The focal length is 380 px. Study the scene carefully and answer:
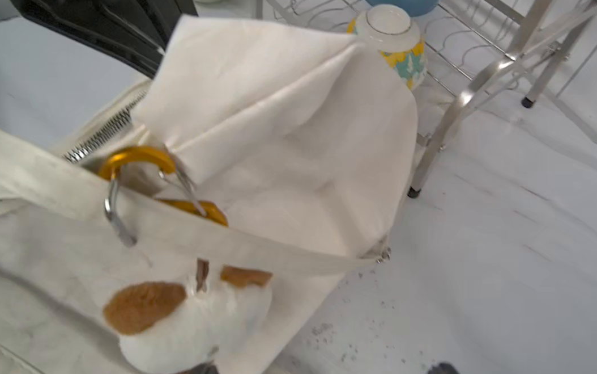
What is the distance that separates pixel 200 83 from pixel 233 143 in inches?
0.75

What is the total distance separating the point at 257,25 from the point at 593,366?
422 mm

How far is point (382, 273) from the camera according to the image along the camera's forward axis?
0.385 m

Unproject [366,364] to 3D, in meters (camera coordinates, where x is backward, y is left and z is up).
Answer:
(-0.346, -0.062, -0.147)

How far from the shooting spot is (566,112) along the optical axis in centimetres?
51.4

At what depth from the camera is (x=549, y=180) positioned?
44.0 cm

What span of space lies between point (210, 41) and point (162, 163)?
0.121 feet

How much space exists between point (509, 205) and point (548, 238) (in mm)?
50

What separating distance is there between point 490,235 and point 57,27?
1.345 feet

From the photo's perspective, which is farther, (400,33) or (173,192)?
(400,33)

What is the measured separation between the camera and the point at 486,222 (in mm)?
413

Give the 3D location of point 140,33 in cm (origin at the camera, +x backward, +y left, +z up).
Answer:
(-16.0, 6.5, 6.0)

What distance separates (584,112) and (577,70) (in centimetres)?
5.6

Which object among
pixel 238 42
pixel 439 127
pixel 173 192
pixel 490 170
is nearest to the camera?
pixel 238 42

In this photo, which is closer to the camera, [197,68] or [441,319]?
[197,68]

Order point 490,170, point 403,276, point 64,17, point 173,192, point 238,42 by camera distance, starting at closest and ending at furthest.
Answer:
point 238,42 < point 173,192 < point 64,17 < point 403,276 < point 490,170

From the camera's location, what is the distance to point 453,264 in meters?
0.391

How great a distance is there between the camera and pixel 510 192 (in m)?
0.432

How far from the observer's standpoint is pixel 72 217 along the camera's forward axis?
0.117 metres

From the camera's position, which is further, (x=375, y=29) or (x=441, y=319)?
(x=375, y=29)

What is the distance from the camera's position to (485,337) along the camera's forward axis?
14.03 inches

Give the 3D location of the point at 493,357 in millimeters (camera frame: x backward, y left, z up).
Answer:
(-349, -181, -146)

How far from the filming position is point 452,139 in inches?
18.38
